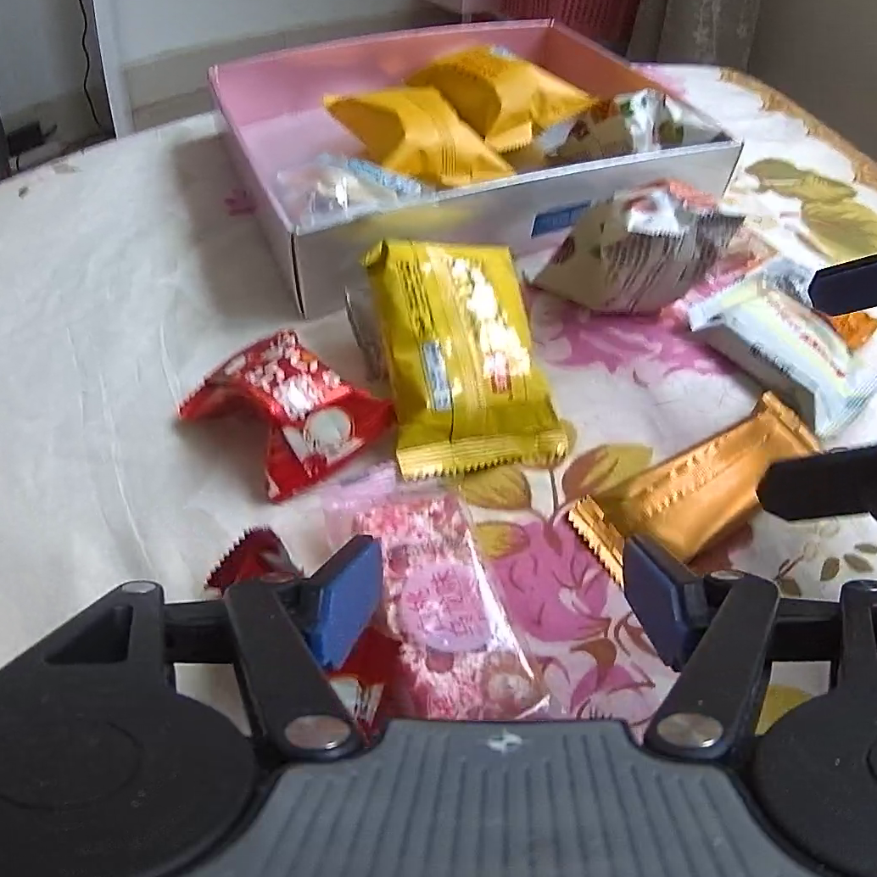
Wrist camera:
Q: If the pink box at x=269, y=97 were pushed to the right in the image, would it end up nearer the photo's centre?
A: Yes
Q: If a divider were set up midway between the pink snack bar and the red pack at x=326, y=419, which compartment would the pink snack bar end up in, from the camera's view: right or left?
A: Right
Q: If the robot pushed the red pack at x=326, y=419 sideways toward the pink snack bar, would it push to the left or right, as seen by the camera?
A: Right
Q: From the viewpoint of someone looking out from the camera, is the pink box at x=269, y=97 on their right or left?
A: Left
